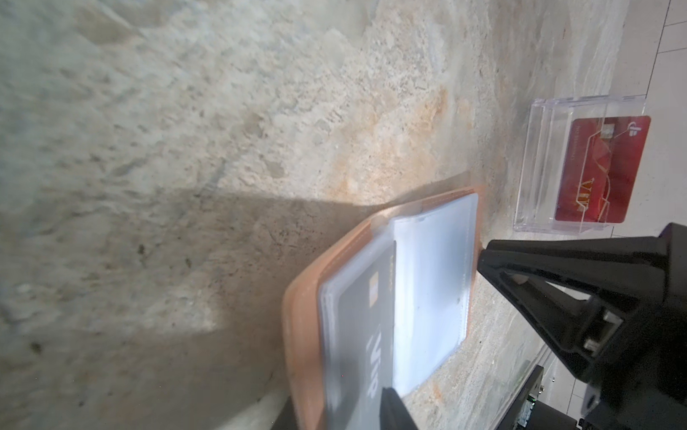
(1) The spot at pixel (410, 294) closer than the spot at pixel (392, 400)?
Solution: No.
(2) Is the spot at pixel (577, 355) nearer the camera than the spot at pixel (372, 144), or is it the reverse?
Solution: The spot at pixel (372, 144).
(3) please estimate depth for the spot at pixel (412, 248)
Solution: 13.4 cm.
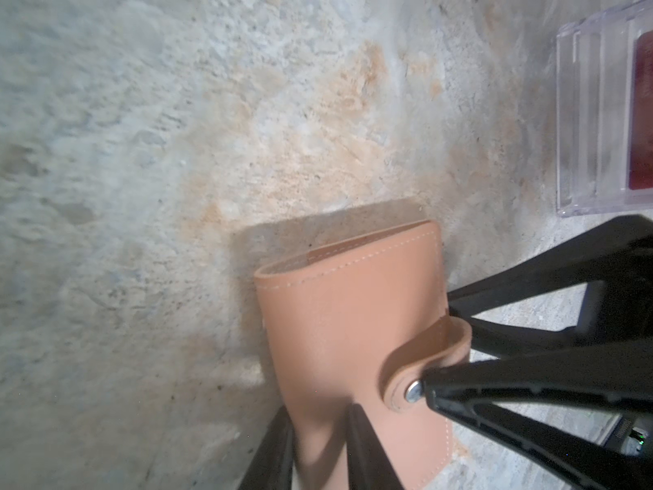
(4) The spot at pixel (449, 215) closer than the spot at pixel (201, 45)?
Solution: No.
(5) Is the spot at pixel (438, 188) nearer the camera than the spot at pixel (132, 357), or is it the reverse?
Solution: The spot at pixel (132, 357).
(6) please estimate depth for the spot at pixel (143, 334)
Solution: 6.7 cm.
